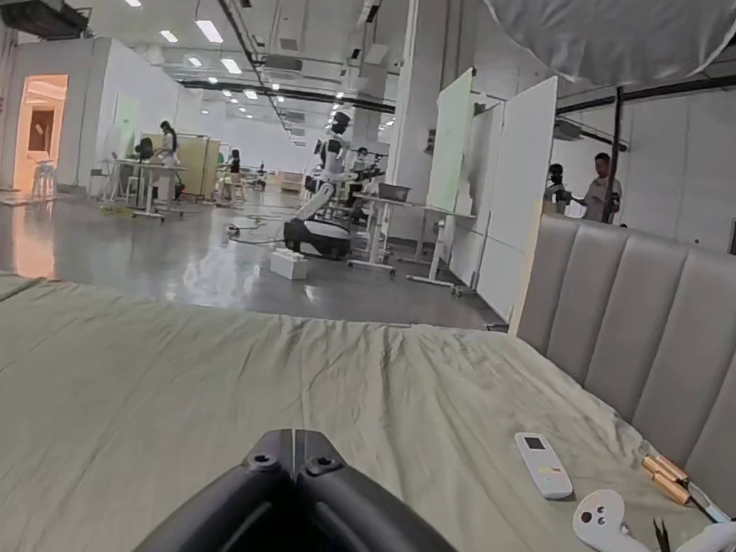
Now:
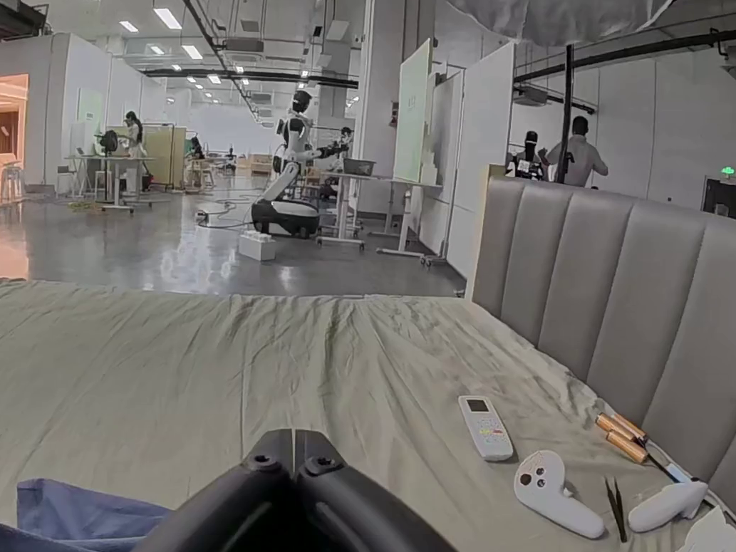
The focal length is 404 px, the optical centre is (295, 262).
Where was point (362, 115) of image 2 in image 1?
[397, 140]
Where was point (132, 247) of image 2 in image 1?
[159, 255]
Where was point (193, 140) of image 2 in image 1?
[232, 154]
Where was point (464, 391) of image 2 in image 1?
[520, 428]
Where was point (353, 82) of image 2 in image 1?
[389, 107]
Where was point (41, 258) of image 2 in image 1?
[68, 259]
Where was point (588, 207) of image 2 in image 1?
[644, 251]
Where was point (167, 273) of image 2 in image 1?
[190, 283]
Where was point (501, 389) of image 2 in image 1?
[553, 428]
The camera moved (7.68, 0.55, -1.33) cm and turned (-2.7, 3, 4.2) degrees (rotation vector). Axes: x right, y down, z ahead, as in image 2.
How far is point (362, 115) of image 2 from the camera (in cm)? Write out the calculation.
Same point in image 1: (397, 140)
Lens distortion: too large to triangulate
Depth by eye ~ 557.9 cm
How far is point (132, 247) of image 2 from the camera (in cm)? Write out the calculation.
Same point in image 1: (159, 255)
Lens distortion: too large to triangulate
Depth by eye ~ 345.7 cm
